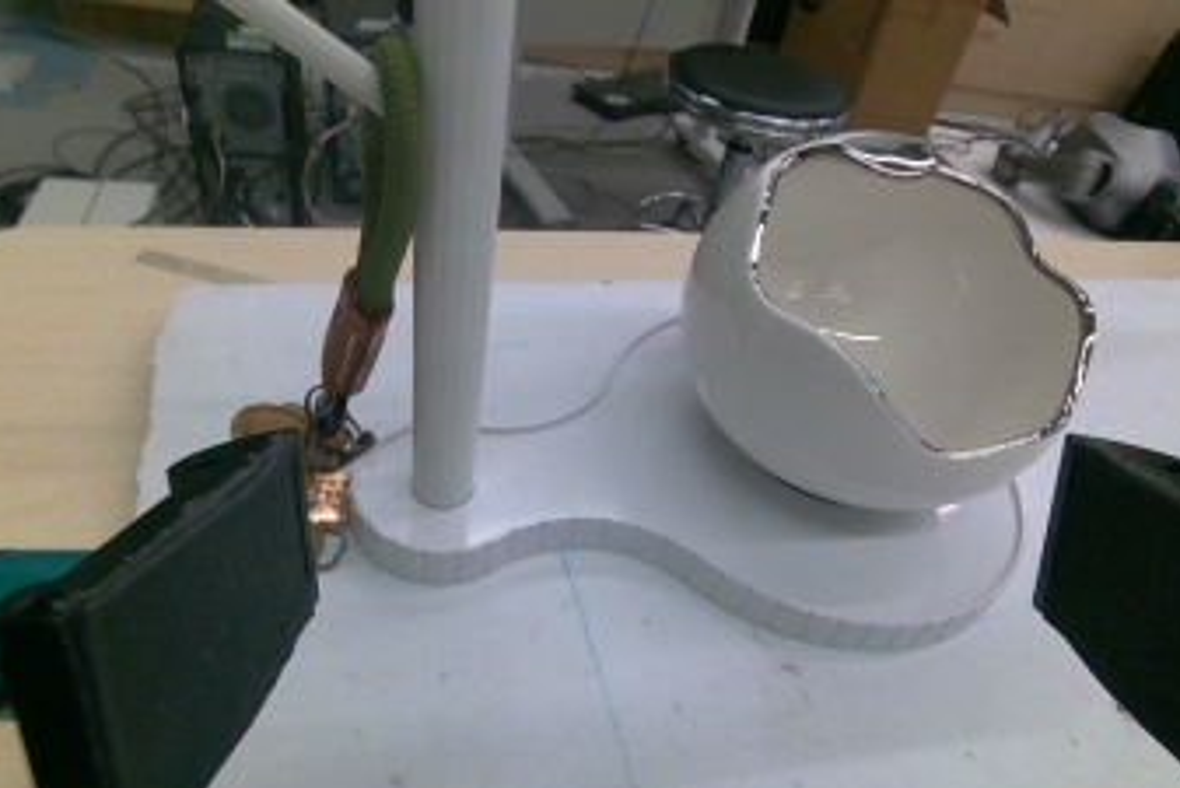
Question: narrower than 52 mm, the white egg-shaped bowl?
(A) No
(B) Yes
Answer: A

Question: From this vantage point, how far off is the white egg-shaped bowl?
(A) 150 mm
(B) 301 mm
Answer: B

